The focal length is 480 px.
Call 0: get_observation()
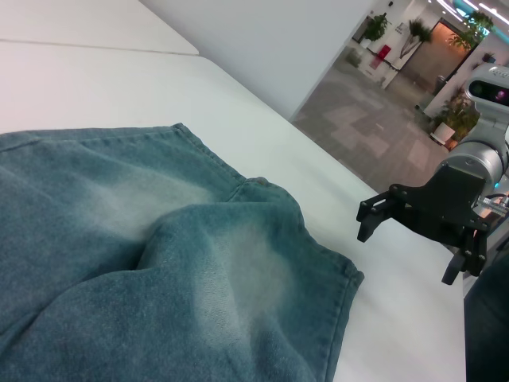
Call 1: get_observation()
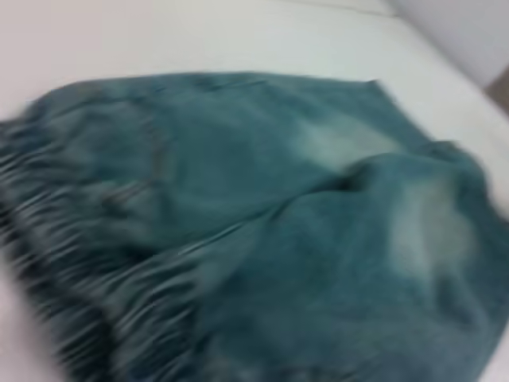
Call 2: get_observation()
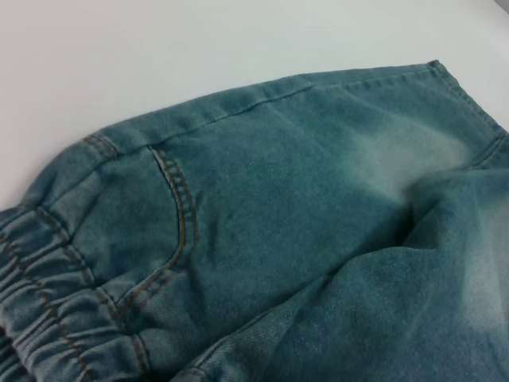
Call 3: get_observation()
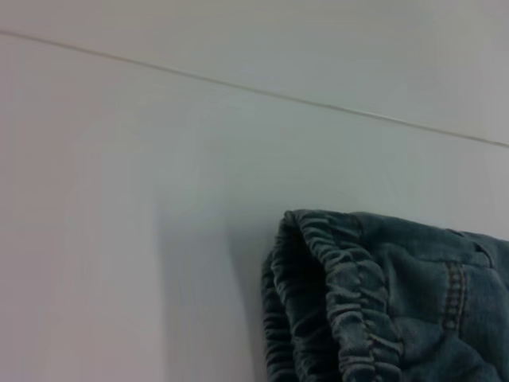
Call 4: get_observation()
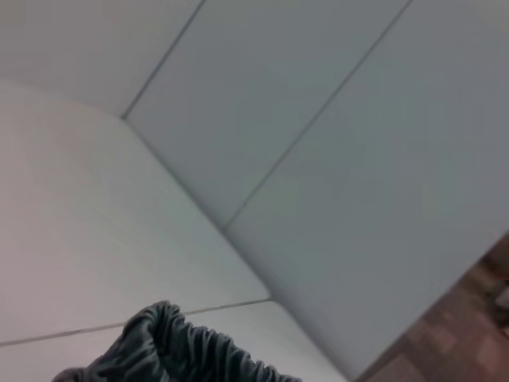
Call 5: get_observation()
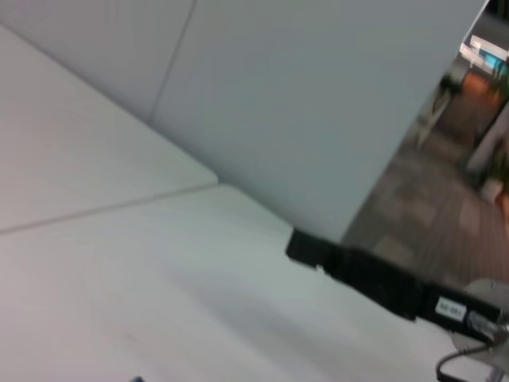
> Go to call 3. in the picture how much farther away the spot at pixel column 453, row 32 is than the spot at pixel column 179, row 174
11.4in
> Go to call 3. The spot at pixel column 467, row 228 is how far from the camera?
13.5in
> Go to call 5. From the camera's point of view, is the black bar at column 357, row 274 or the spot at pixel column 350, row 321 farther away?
The spot at pixel column 350, row 321
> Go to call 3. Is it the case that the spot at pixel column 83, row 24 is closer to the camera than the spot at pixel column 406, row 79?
Yes
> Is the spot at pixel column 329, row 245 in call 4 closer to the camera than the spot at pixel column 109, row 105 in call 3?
No
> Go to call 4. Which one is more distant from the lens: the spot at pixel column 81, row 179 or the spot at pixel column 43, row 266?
The spot at pixel column 81, row 179
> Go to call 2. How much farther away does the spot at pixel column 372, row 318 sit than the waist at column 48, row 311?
1.9in
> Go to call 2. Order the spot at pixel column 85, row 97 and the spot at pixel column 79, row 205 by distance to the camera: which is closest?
The spot at pixel column 79, row 205
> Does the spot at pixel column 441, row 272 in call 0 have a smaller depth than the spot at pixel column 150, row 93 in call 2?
No
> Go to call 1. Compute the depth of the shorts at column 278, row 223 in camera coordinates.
12.1in
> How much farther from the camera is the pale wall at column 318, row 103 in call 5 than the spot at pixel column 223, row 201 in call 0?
8.1in
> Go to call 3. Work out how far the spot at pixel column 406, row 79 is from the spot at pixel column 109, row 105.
11.2in
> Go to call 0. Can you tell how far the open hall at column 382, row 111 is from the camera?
226.2in
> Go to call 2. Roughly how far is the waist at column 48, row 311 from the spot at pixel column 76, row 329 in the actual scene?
0.6in
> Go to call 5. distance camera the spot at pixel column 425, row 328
24.8in
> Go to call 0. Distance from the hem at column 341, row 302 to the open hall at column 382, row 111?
220.1in
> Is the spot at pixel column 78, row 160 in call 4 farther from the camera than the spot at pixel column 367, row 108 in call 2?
Yes
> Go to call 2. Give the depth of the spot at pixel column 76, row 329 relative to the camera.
8.2in
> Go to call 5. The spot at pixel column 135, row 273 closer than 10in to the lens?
No
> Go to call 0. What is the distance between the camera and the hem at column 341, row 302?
18.2in
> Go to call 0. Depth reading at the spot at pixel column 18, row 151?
14.6in
